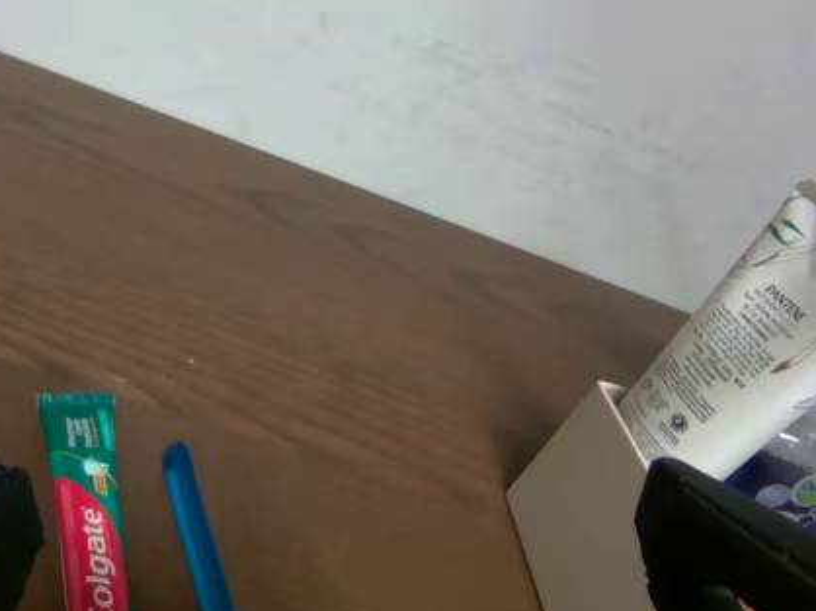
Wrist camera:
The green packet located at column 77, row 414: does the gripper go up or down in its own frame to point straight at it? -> down
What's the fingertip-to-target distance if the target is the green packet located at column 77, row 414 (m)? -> 0.220 meters
